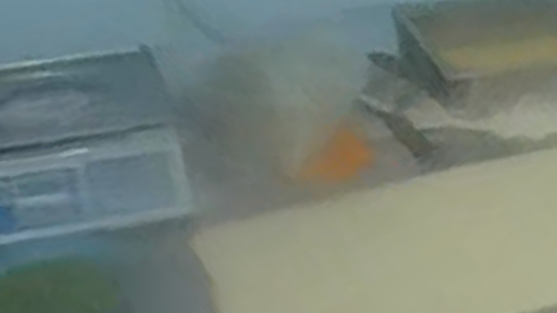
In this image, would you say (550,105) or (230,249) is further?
(550,105)

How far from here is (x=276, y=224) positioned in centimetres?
148.5

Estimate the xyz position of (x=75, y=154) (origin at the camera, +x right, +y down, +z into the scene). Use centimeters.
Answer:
(-26.3, -0.2, 150.8)

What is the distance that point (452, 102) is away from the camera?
65.67 inches

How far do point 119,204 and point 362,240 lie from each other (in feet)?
1.053

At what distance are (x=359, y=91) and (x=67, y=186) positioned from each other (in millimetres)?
445

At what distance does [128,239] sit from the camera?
149.2 centimetres

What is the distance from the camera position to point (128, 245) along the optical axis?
4.893ft

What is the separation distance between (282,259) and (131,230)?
202 millimetres

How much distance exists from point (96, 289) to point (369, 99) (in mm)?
488

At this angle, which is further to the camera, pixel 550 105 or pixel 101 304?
pixel 550 105

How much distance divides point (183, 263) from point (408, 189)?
337 millimetres

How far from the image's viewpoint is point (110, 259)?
148.9 cm

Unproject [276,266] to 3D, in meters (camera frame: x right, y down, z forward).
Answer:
(-0.002, 0.142, 1.446)

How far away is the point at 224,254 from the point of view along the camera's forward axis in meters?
1.445

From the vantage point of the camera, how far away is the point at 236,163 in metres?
1.499

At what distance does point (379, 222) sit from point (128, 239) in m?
0.331

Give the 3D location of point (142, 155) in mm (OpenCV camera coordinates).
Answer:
(-177, 0, 1509)

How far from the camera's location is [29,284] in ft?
4.981

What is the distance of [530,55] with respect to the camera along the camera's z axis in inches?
65.93
